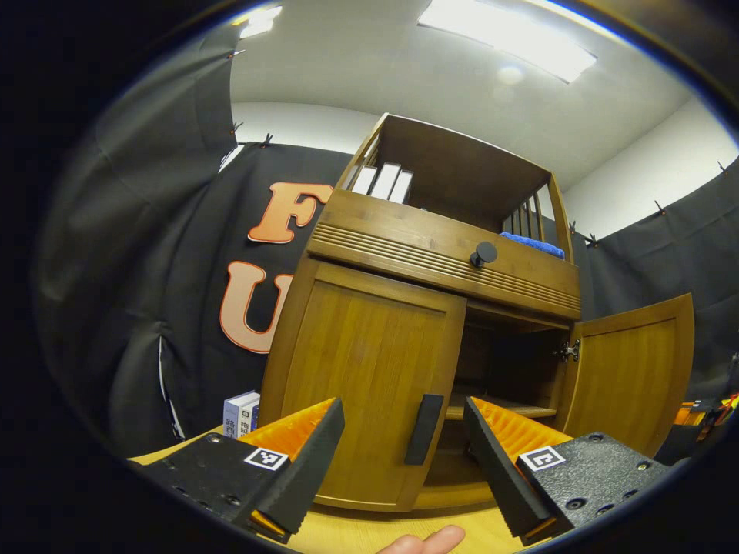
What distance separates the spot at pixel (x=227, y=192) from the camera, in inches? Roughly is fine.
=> 34 in
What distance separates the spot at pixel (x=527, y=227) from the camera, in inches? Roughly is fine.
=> 29 in
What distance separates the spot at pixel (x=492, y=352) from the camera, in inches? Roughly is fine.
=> 28 in
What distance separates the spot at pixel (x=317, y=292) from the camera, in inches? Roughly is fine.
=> 14 in
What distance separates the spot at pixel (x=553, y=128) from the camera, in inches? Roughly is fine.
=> 52 in
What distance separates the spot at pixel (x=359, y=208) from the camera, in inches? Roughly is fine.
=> 17 in
